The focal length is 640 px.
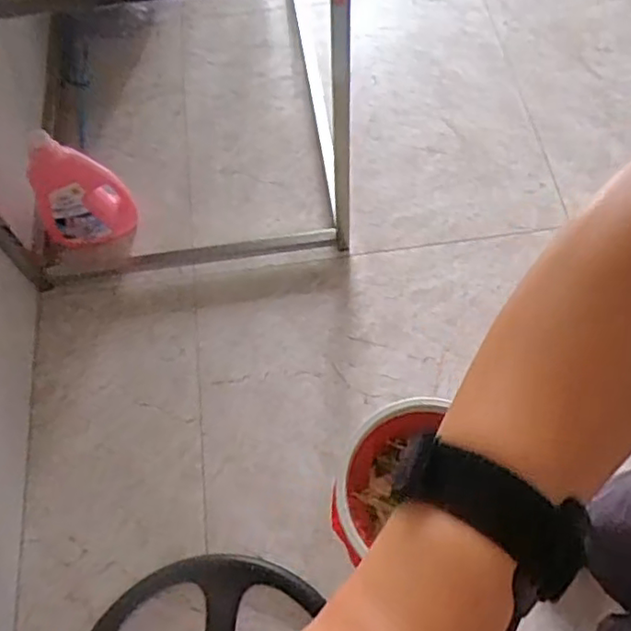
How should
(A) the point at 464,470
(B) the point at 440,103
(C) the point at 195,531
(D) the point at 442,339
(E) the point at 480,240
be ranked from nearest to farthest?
(A) the point at 464,470, (C) the point at 195,531, (D) the point at 442,339, (E) the point at 480,240, (B) the point at 440,103

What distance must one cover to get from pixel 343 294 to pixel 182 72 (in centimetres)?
83.4

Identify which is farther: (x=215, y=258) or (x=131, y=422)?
(x=215, y=258)

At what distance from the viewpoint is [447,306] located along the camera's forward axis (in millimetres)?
1247

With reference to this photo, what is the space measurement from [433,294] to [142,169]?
0.858 metres

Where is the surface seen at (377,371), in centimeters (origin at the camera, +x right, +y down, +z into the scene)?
(11.8, 10.6, 121.1)

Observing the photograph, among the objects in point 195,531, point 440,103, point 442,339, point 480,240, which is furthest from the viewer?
point 440,103

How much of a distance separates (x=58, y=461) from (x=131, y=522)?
0.607 feet

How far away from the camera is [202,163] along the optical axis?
4.886 feet

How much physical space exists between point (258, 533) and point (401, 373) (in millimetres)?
387

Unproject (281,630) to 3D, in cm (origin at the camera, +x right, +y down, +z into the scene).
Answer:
(-5.5, 50.4, 102.3)

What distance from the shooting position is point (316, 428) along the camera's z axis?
1.162 metres

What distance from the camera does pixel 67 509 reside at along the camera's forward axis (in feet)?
3.692

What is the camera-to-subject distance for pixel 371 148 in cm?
145.1

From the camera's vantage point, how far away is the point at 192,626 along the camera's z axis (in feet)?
3.410

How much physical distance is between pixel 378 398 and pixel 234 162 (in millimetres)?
679

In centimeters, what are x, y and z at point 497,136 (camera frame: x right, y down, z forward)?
(42.0, -41.4, 147.9)

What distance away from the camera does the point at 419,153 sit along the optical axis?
4.781ft

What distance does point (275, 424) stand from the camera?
117.7 cm

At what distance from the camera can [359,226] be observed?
4.432 ft

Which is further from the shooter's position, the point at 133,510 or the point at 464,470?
the point at 133,510

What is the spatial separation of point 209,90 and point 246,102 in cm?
10.7

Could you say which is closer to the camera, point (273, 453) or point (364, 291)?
point (273, 453)
